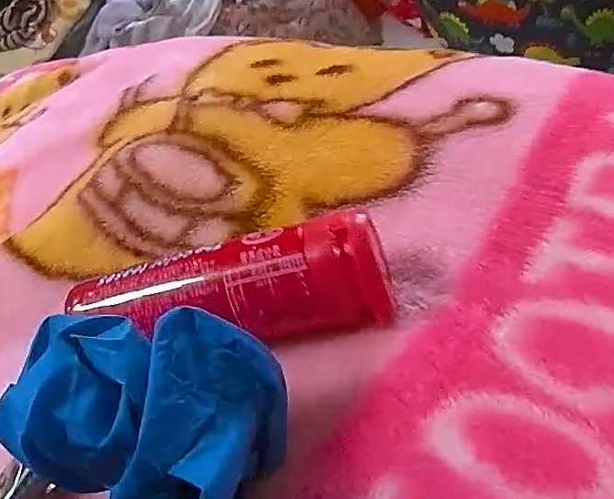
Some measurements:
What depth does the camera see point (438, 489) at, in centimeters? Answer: 10.8cm
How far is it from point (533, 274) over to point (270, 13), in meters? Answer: 1.121m
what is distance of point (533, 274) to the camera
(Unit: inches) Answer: 5.4in
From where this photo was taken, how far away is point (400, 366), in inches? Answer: 5.3in
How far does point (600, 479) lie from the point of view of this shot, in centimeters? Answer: 9.6cm
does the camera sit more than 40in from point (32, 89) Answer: no
